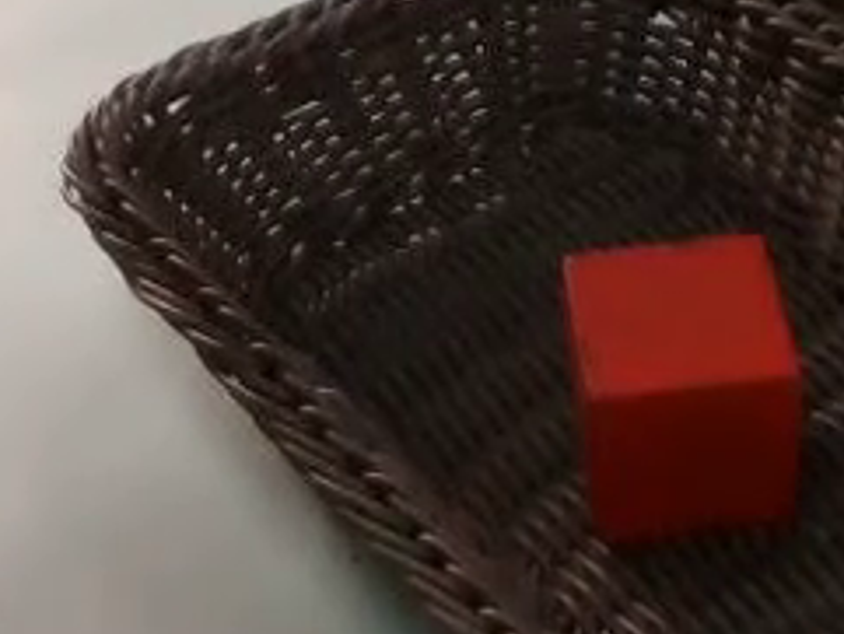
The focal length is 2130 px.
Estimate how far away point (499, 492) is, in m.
0.525
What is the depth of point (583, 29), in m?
0.610
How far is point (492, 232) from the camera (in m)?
0.589
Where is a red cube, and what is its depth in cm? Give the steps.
Pixel: (684, 355)
Endpoints: (672, 245), (706, 527)
Size in pixels = √((706 − 672)² + (527 − 245)²) = 284 px
Actual size ≈ 6.7 cm
Depth = focal length × actual size ÷ size in pixels = 2130 × 6.7 ÷ 284 = 50.2 cm
